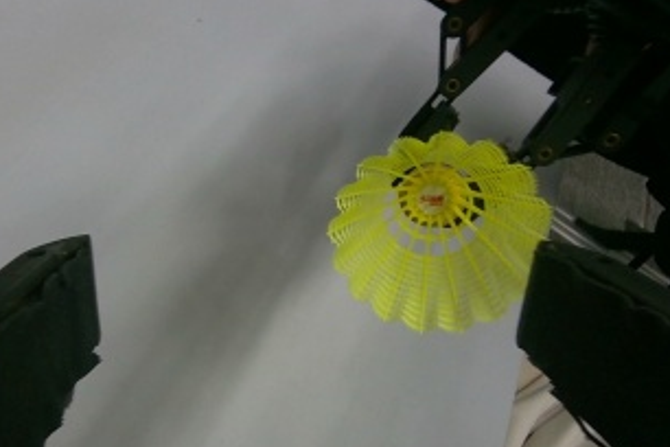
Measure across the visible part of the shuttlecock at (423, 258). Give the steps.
Real size ≈ 6.1 cm
Edge pixels: (397, 321), (472, 143)
Size in pixels = √((472 - 397)² + (321 - 143)²) = 193 px
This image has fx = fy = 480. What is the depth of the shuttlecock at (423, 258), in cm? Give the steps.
Distance = focal length · real size / size in pixels = 480 · 6.1 / 193 = 15.2 cm
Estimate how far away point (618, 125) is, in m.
0.178
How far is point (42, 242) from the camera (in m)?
0.251
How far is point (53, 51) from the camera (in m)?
0.308
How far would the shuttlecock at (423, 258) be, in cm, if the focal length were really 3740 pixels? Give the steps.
Distance = focal length · real size / size in pixels = 3740 · 6.1 / 193 = 118.2 cm
